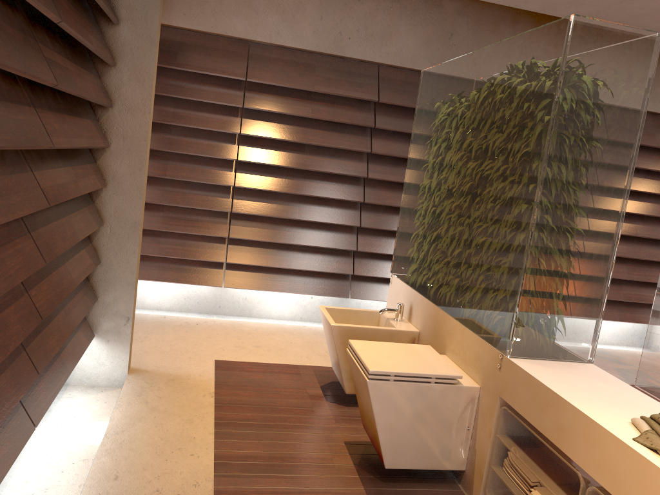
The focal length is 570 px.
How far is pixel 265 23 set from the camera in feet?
13.4

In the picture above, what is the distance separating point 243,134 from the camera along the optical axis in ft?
13.5

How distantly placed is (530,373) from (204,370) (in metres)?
1.85

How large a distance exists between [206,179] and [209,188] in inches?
4.0

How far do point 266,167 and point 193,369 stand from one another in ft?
5.63

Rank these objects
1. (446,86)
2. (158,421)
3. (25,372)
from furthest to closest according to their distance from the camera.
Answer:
1. (446,86)
2. (158,421)
3. (25,372)

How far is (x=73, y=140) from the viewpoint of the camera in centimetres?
208

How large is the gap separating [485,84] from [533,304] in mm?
1008

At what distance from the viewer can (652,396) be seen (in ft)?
11.7

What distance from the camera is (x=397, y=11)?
424 cm

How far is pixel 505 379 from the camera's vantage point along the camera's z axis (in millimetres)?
2075

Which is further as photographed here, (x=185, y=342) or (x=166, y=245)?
(x=166, y=245)

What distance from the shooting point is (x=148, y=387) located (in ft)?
9.32

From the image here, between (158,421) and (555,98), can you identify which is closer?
(555,98)

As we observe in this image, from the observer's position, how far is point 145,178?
2.85 m

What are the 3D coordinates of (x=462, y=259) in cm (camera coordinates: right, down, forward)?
(58, 5, 252)

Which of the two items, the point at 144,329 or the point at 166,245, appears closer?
the point at 144,329

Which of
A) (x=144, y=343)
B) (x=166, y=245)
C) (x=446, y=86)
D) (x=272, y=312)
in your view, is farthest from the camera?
(x=272, y=312)

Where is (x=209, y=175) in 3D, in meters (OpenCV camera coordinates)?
(-0.87, -0.52, 4.13)

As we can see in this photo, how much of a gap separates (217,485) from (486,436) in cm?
102

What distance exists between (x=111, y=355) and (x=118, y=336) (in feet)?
0.34

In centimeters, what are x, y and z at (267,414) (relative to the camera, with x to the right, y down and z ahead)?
(-30, 79, 272)

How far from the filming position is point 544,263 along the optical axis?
203cm
